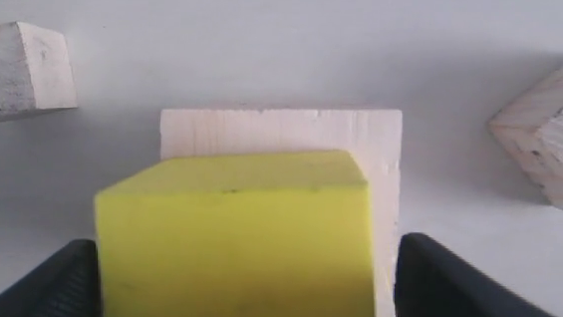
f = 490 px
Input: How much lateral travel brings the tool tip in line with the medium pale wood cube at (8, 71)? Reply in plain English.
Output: I'd say 0.102 metres to the left.
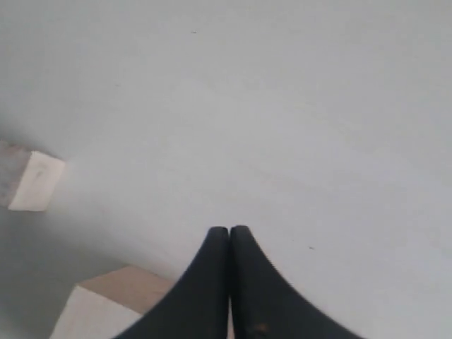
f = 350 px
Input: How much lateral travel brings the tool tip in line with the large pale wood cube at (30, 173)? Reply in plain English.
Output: I'd say 0.126 metres to the left.
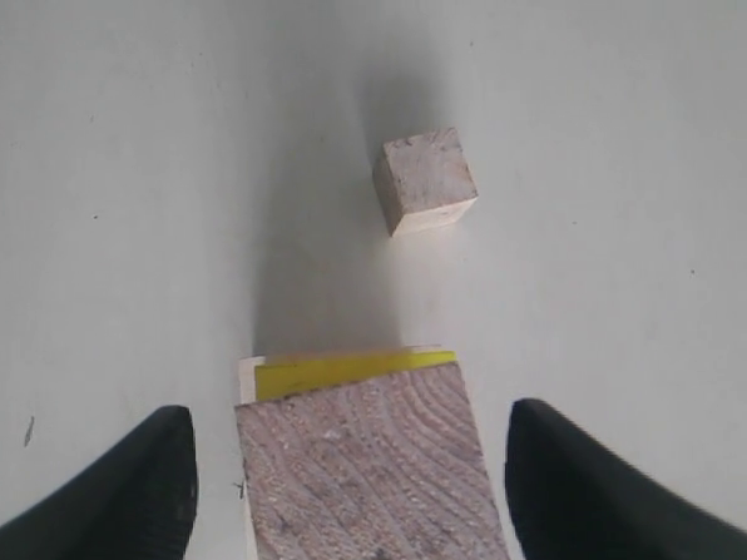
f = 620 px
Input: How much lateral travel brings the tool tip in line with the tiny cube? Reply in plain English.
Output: I'd say 0.041 metres to the right.
